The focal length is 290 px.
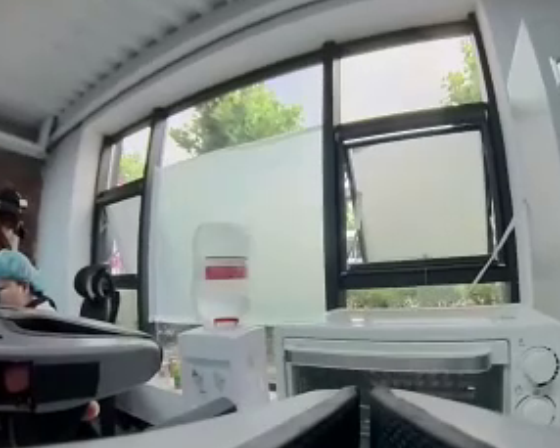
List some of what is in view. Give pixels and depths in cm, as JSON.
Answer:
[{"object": "distant oven", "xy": [420, 364], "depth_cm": 30.2}]

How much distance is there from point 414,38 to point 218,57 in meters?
1.316

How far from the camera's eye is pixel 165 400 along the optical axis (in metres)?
1.697

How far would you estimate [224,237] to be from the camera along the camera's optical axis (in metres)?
1.329

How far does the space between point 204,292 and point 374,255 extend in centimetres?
90.9

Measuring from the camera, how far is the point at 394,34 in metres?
1.611

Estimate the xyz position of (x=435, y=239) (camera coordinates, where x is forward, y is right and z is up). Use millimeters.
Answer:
(1400, 807, -78)

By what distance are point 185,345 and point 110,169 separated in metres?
2.503

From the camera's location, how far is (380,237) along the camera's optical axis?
62.08 inches

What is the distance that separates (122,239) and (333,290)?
215.2cm

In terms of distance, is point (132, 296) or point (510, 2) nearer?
point (510, 2)

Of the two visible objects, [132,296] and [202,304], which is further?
[132,296]

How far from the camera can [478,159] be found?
1.303 metres

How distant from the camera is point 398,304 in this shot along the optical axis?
1.424 metres

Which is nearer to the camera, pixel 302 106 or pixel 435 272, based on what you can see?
pixel 435 272

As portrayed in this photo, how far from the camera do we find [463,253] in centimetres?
131.3

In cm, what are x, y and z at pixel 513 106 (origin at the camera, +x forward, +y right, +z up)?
(89.5, 89.3, 49.8)

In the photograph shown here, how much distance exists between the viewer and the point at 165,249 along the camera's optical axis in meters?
2.375
